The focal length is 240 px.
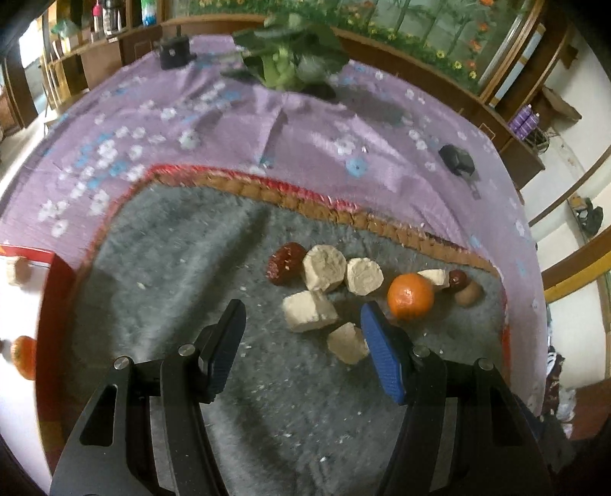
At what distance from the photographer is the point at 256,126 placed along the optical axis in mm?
223

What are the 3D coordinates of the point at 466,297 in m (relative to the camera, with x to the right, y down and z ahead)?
(0.139, 0.041, 0.162)

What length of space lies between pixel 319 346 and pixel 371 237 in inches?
3.62

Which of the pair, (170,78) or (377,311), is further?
(170,78)

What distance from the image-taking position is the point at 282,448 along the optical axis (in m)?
0.104

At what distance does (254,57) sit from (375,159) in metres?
0.225

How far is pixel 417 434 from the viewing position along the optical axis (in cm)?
3.9

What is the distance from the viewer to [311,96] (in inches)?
10.02

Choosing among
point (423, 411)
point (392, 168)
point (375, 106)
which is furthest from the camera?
point (375, 106)

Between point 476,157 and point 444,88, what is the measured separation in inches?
36.46

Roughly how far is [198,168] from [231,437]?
0.644ft

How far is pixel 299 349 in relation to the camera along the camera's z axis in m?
0.137

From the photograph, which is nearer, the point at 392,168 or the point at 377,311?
the point at 377,311

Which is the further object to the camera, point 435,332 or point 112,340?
point 435,332

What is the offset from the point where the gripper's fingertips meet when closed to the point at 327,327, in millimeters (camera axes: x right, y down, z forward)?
(17, 16, 16)

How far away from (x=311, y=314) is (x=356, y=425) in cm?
8.6

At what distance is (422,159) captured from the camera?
0.268 meters

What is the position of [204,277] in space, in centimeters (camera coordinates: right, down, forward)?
(-6.2, 1.8, 13.9)

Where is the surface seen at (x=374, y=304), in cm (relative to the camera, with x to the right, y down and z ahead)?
(3.5, 2.7, 10.9)

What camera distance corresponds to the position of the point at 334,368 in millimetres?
136

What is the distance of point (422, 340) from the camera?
155mm

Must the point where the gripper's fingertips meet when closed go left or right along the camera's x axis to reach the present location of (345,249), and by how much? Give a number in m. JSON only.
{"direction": "right", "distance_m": 0.031}

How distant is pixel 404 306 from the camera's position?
0.466ft

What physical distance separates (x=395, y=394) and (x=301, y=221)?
0.438 feet

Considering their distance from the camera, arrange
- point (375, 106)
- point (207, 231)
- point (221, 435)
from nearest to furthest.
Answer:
point (221, 435) → point (207, 231) → point (375, 106)

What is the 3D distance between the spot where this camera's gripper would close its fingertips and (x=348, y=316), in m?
0.040

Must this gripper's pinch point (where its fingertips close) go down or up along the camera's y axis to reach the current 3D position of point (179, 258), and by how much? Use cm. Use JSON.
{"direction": "up", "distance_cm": 2.8}
